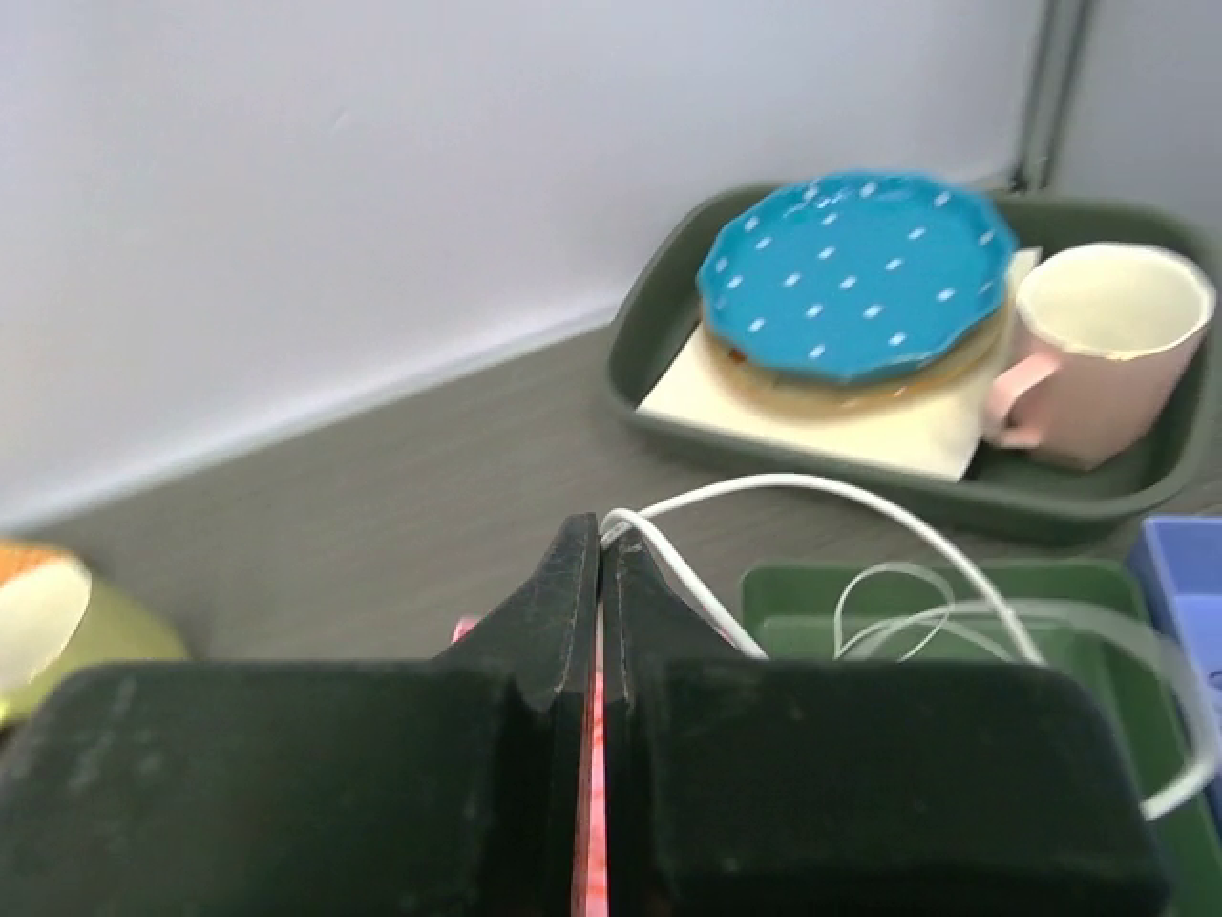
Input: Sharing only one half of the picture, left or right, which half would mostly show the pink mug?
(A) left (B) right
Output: B
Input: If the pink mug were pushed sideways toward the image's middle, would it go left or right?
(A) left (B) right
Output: A
